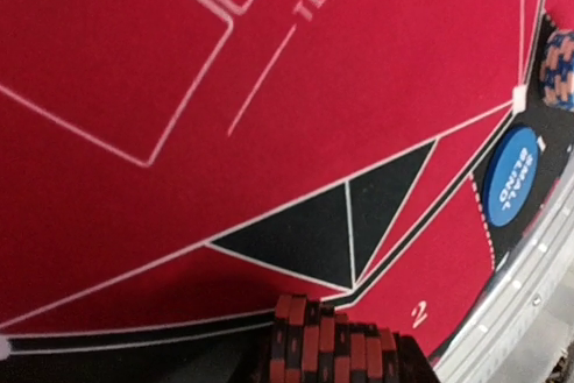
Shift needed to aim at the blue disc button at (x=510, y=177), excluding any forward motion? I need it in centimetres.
Right: 8.1 centimeters, up: 0.4 centimeters.
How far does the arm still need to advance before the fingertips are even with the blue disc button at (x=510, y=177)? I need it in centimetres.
8.6 centimeters.
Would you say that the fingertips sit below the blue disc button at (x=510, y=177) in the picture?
Yes.
